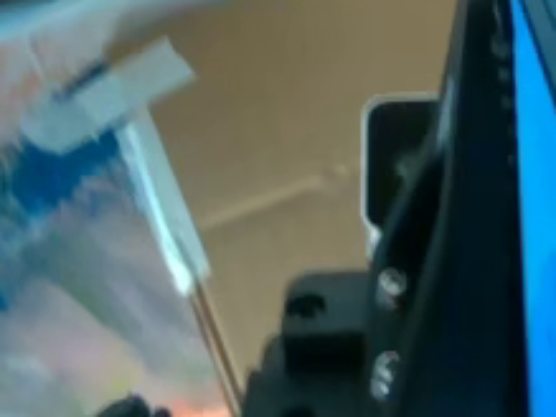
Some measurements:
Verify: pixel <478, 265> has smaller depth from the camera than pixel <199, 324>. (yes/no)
yes
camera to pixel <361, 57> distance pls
I'd say 83.4 cm.
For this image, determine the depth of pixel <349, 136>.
I'd estimate 84.3 cm.
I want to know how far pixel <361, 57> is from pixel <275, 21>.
They're about 9.9 cm apart.
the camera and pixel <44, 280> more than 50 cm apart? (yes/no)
yes
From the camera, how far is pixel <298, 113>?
The depth is 85.9 cm.
